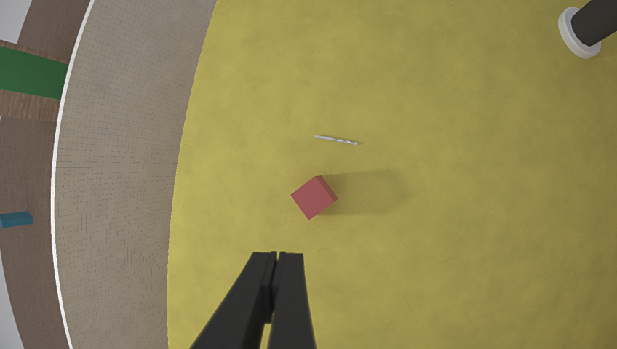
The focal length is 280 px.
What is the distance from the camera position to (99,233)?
547 millimetres

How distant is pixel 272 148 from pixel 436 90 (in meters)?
0.248

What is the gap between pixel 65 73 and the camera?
1.016m

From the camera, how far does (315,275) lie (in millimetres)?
395

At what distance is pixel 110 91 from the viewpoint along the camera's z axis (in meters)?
0.511

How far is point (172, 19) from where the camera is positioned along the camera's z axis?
0.626 metres

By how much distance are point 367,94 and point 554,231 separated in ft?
1.162

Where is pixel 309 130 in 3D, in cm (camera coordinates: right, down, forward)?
(0.2, -6.2, 39.3)

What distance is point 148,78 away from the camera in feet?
2.024

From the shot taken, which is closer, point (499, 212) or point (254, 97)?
point (499, 212)

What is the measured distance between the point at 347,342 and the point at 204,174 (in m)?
0.350

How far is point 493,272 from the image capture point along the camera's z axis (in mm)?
331

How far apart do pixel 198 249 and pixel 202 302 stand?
101mm

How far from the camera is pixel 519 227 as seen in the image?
0.322 meters

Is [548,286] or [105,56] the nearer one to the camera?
[548,286]

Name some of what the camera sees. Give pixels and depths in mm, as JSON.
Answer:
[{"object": "block", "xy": [313, 196], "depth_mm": 352}]

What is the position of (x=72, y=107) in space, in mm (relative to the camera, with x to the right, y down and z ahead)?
(-480, -135, 423)

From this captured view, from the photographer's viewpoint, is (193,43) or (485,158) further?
(193,43)
